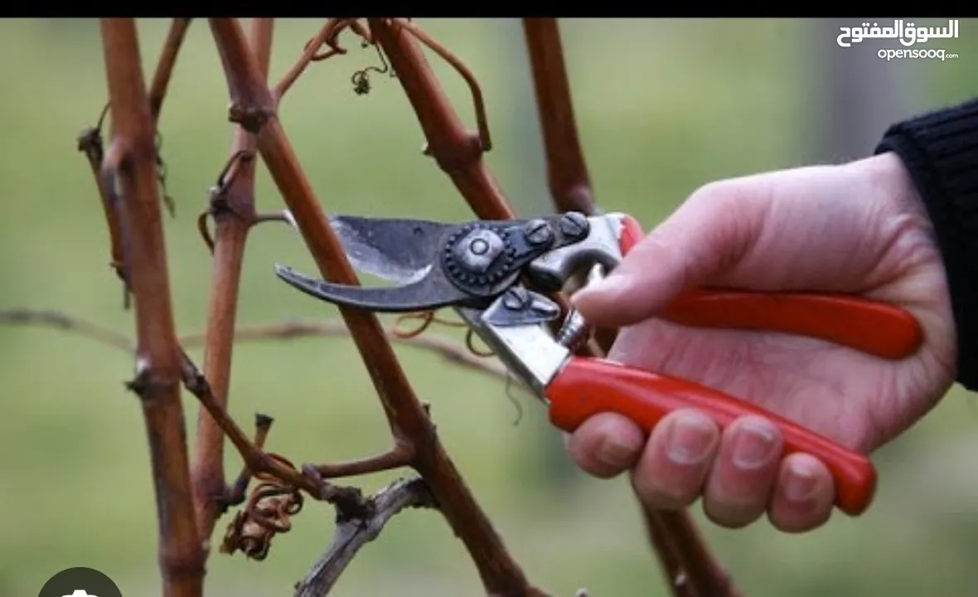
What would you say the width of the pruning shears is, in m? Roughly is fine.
Just about 0.07 meters.
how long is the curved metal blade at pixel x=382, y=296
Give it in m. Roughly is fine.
Approximately 0.07 meters.
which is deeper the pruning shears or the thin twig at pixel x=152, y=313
The pruning shears, I'd say.
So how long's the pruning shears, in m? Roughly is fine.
It comes to about 0.22 meters.
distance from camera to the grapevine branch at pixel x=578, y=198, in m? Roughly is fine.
It's roughly 1.07 meters from the lens.
